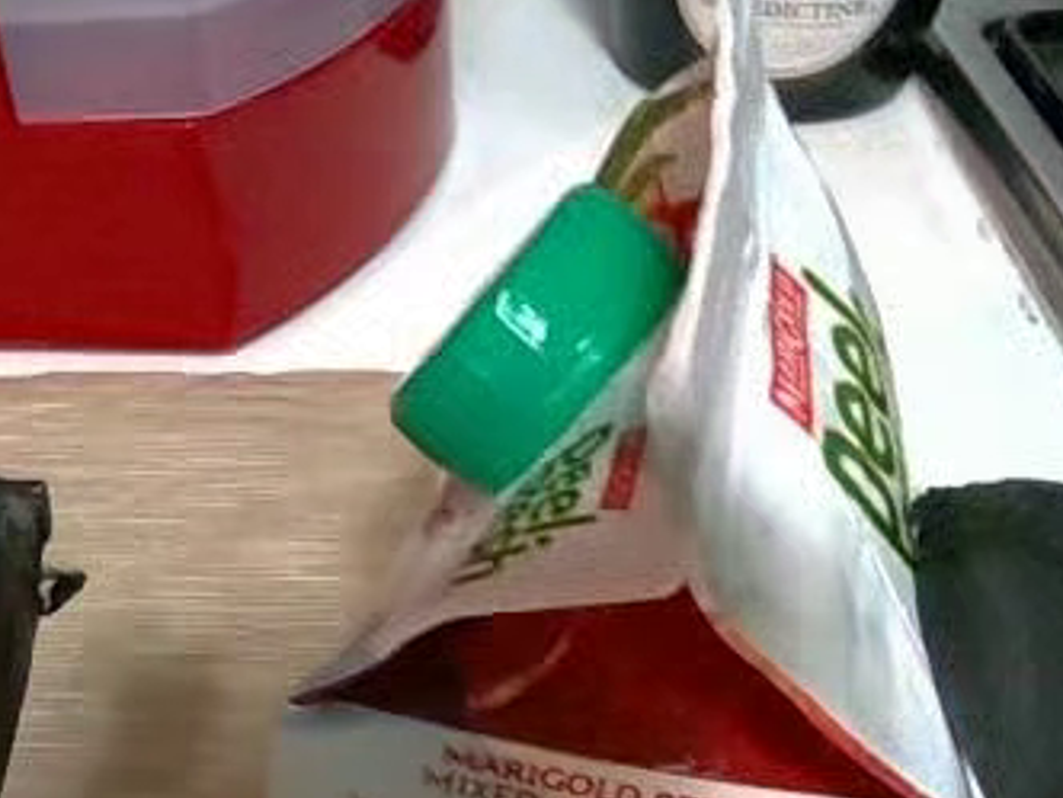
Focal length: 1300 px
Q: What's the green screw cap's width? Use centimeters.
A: 1.3
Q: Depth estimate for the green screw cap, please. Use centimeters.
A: 11.3
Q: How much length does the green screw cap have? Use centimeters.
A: 2.9
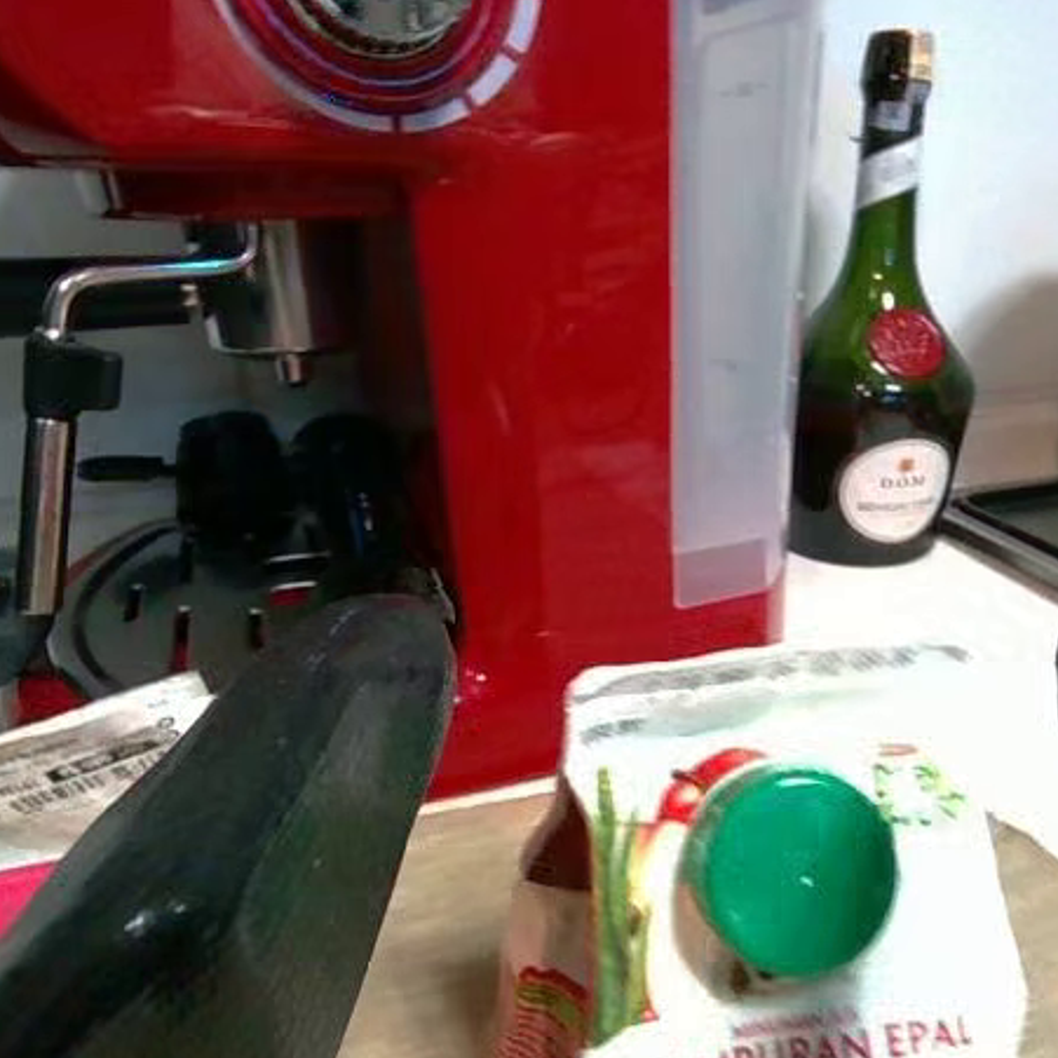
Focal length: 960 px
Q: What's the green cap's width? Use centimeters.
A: 3.1
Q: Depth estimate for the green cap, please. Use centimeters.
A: 13.3
